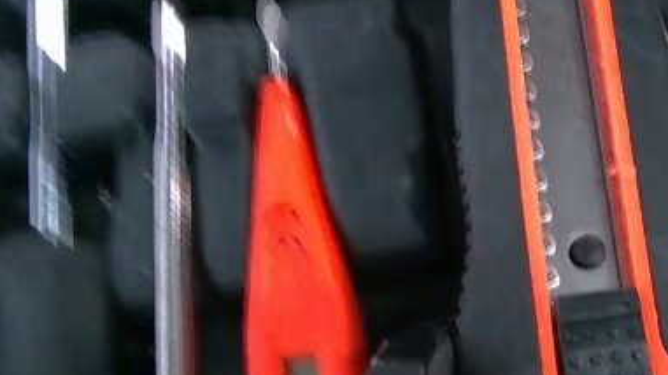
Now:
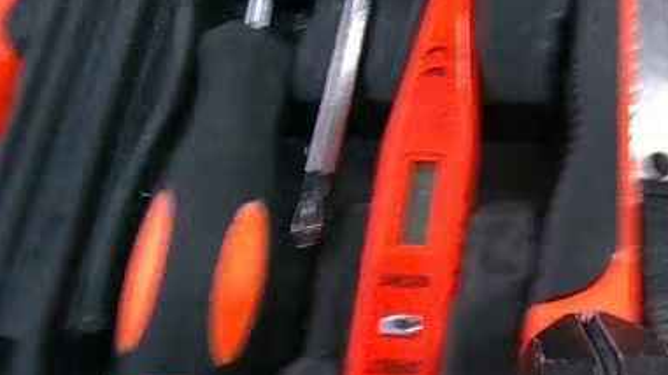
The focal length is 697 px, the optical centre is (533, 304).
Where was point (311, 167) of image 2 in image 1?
out of view
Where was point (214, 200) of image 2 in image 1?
out of view
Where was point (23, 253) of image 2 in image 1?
out of view
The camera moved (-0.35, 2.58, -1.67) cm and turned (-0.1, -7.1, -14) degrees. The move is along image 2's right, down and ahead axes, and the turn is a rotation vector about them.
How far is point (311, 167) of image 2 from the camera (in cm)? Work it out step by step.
Same point in image 1: out of view, so can't triangulate
Depth ≈ 12.8 cm
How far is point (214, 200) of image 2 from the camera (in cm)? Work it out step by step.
Same point in image 1: out of view, so can't triangulate
Depth ≈ 11.5 cm
